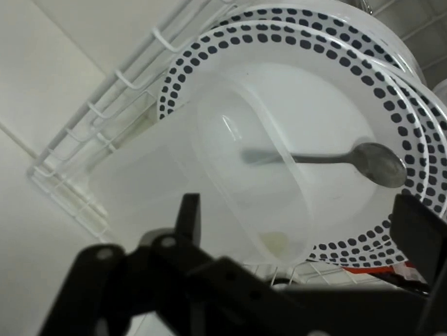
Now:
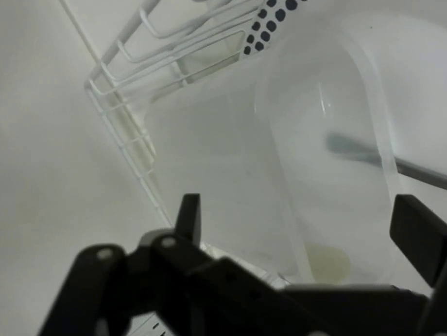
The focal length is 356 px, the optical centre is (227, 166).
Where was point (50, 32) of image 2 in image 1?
out of view
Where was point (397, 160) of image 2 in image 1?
[292, 154]
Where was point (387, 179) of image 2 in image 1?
[291, 170]
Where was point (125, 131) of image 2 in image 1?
[71, 202]
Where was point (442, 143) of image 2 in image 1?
[314, 134]
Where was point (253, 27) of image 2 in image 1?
[163, 90]
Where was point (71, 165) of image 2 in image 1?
[33, 246]
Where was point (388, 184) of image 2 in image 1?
[293, 173]
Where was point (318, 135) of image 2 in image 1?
[234, 154]
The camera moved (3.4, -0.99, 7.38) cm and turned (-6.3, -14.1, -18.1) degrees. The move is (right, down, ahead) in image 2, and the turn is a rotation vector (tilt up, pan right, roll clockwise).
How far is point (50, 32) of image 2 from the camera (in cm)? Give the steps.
In image 1: out of view, so can't triangulate
Depth ≈ 33.9 cm
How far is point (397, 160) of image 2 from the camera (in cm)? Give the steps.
In image 1: (292, 154)
Lens distortion: small
With the camera's turn undone = (292, 154) rotated by (6.3, 14.1, 18.1) degrees = (395, 150)
Shift in y = 150 − 160 = -10 px
Pixels from centre = 150 − 166 = -16 px
Depth = (focal length × move down − pixels from centre × move ahead) ÷ shift = (356 × (-0.99) − (-16) × 7.38) ÷ (-10) = (-352.44 − (-118.08)) ÷ (-10) = -234.36 ÷ (-10) = 23.4 cm
